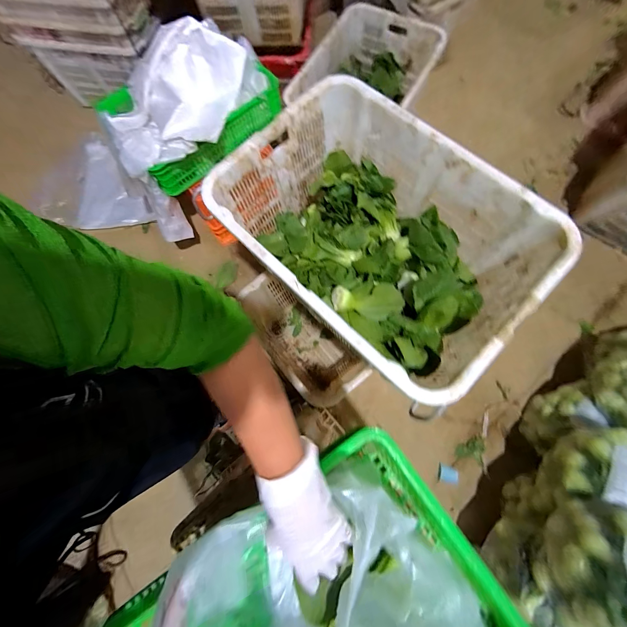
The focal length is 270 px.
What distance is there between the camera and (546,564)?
751 mm

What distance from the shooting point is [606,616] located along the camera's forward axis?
24.70 inches

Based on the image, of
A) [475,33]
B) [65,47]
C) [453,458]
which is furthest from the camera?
[475,33]

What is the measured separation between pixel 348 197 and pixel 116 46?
1.331 metres

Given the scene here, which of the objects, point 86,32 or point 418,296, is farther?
point 86,32

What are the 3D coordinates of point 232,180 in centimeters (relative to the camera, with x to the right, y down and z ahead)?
(-18.7, -30.6, 63.0)

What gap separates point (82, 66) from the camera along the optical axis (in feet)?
4.283

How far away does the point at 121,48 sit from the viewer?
118.7 cm

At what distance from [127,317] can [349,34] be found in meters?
1.729

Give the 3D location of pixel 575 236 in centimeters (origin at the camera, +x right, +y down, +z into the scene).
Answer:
(50.3, -14.8, 52.6)

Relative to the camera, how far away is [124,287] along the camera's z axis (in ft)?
0.572

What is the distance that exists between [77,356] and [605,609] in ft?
3.806

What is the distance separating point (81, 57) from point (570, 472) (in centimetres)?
252.5

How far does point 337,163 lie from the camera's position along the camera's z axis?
85.0 cm

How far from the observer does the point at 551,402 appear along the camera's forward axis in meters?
1.049

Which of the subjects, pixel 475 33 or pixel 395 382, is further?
pixel 475 33

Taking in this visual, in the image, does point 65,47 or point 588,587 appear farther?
point 65,47

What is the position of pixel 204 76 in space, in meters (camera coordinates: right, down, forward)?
(-0.390, -0.849, 0.982)

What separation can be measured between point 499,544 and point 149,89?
6.284 ft

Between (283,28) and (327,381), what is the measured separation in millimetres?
1463

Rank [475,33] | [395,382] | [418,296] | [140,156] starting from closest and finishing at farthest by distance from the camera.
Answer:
[395,382], [418,296], [140,156], [475,33]

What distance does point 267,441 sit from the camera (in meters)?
0.257

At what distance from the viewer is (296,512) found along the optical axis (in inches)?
10.11
